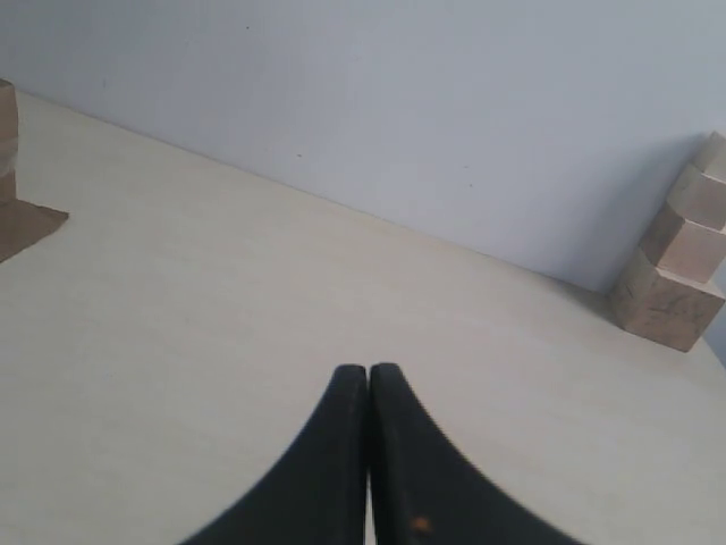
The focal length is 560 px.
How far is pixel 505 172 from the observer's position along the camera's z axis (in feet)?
2.117

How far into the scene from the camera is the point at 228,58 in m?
0.621

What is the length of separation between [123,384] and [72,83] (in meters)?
0.457

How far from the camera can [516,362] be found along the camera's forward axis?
0.515 metres

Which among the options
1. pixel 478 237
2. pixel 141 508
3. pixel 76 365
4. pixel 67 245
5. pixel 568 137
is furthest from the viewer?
pixel 478 237

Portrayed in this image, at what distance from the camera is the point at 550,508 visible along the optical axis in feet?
1.226

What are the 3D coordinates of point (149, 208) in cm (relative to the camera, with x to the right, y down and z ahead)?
(-20.3, -4.0, 53.6)

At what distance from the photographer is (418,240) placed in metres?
0.678

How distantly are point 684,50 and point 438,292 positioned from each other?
1.127 feet

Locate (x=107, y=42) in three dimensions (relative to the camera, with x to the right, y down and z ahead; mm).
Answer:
(-284, -231, 630)

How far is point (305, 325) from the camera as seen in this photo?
1.505 ft

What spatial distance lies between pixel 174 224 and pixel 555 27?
422mm

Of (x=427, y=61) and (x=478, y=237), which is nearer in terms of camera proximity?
(x=427, y=61)

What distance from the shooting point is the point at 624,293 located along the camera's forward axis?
0.664 meters

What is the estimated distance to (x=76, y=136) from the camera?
61.3 cm

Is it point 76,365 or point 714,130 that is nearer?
point 76,365

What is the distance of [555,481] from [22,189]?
49.4 cm

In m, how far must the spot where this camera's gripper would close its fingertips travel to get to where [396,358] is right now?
0.347

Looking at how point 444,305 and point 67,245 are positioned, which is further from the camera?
point 444,305

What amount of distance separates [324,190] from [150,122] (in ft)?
0.727

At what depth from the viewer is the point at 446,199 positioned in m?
0.672

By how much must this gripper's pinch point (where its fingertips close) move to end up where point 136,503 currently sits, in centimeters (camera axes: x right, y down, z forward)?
(-11.6, 9.5, 16.7)

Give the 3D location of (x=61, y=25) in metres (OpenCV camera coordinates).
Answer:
(-0.333, -0.249, 0.627)

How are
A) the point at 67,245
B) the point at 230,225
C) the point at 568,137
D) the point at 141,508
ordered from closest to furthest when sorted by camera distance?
1. the point at 141,508
2. the point at 67,245
3. the point at 230,225
4. the point at 568,137

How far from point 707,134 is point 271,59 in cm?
47.4

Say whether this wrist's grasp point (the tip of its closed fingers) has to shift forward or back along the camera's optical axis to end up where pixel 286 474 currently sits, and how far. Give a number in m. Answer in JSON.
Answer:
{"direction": "back", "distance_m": 0.044}

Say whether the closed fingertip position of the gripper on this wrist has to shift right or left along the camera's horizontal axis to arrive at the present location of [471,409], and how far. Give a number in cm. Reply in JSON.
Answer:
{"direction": "right", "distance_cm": 8.3}
